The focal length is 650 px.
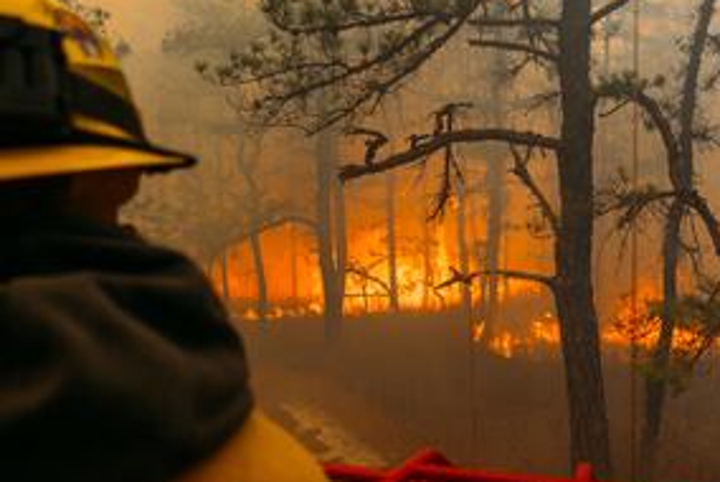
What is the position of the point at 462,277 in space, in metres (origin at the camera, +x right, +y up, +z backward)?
(1.14, -0.38, -7.17)

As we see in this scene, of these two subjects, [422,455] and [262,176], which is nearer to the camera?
[422,455]

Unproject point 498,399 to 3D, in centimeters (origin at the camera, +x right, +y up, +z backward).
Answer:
(361, -403, -1704)

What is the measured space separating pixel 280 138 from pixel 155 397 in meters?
28.6

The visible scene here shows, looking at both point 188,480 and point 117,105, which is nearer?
point 188,480

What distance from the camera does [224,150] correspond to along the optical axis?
124 feet

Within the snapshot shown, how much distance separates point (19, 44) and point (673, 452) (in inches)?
606

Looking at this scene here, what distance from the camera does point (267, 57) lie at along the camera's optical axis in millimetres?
6413

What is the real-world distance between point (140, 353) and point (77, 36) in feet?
2.64

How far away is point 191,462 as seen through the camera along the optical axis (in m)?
1.04

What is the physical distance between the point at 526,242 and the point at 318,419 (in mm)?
27613

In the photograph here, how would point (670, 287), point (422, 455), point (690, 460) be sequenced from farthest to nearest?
point (690, 460) → point (670, 287) → point (422, 455)

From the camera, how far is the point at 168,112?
30.7m

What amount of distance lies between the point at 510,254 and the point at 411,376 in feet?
86.0

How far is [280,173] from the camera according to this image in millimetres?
29706

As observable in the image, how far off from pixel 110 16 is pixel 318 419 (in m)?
10.7

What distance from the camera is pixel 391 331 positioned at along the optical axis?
22658mm

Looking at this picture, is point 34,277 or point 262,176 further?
point 262,176

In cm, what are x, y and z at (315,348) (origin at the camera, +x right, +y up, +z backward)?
(-140, -345, -2188)

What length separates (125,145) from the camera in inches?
51.9

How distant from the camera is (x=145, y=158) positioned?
1.34 m

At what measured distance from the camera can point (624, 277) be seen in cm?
3977

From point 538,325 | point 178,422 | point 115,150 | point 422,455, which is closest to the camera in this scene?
point 178,422
